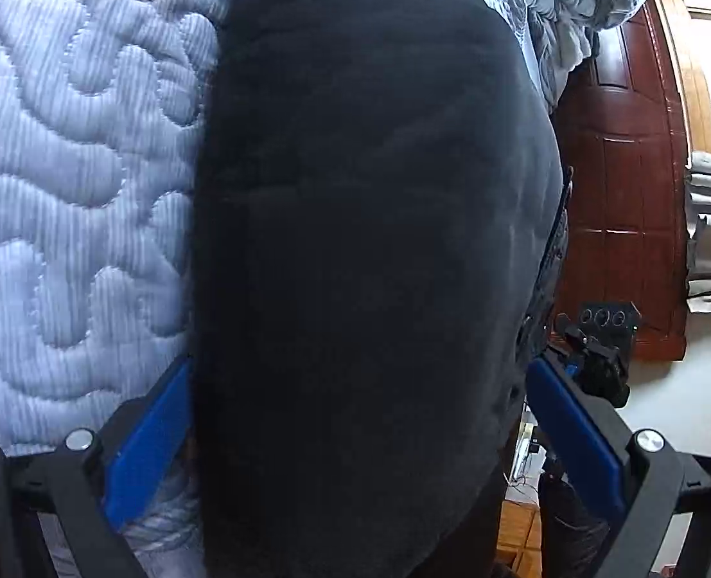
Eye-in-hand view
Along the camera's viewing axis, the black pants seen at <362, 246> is 9.7 centimeters out.
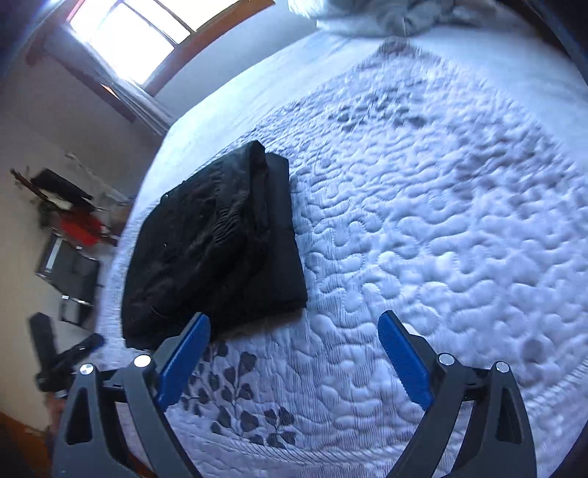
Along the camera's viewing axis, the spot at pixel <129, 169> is 197.1 centimeters out.
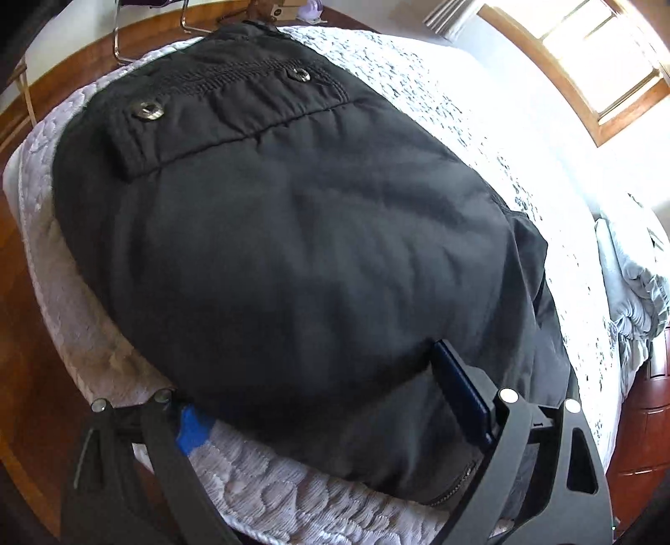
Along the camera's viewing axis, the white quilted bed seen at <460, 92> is 47.4 centimeters out.
